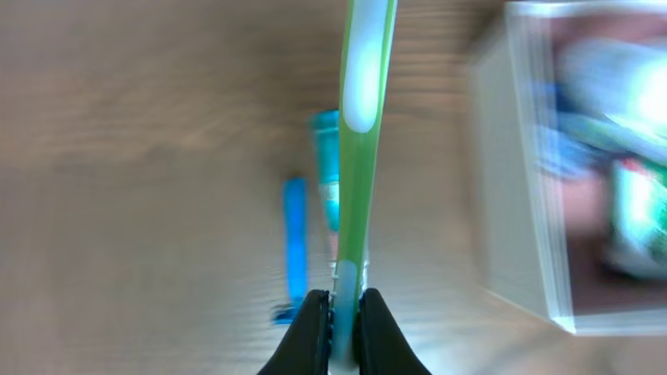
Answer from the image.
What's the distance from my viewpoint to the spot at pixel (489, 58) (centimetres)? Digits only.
28.4

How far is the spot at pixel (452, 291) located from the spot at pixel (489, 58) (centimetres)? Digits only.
19.7

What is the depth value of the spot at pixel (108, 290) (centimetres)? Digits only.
27.0

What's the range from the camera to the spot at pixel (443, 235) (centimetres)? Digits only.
28.1

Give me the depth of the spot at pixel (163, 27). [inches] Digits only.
11.4

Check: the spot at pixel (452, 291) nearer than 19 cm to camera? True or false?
false

